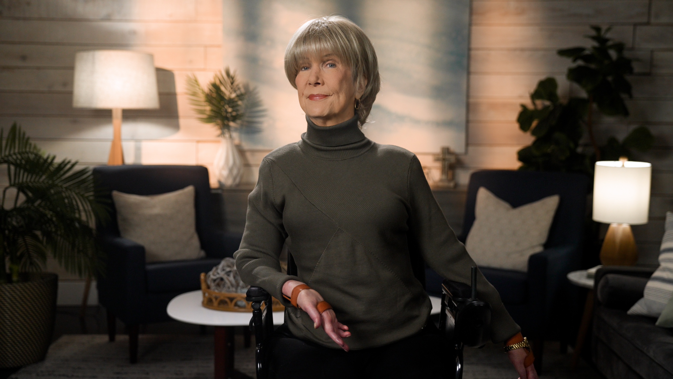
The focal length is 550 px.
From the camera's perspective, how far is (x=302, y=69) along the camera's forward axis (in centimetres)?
115

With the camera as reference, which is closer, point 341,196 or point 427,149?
point 341,196

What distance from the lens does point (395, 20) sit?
3516 millimetres

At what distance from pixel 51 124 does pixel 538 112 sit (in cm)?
306

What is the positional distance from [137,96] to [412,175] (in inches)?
94.7

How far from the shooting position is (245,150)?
3.57 m

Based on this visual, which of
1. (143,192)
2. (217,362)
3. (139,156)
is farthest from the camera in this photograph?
(139,156)

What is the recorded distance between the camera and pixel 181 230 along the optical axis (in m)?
2.93

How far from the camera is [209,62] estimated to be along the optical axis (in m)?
3.54

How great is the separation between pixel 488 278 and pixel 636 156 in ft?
5.37

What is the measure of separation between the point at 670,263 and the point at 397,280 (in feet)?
4.73

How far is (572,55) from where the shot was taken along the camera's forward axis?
3.11 meters

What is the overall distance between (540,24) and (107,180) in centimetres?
278

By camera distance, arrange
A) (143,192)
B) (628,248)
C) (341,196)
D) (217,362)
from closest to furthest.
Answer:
1. (341,196)
2. (217,362)
3. (628,248)
4. (143,192)

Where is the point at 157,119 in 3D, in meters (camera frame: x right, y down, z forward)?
(-1.17, -0.46, 3.57)

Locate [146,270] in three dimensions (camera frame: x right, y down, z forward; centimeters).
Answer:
(-90, 38, 259)

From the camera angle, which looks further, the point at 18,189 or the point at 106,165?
the point at 106,165

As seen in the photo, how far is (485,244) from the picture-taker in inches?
111

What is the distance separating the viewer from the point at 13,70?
352 centimetres

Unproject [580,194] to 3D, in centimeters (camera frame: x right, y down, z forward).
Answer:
(129, 2, 288)

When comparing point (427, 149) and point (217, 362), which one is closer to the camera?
point (217, 362)

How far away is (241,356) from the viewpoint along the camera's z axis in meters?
2.66

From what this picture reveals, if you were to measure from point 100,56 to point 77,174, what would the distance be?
776mm
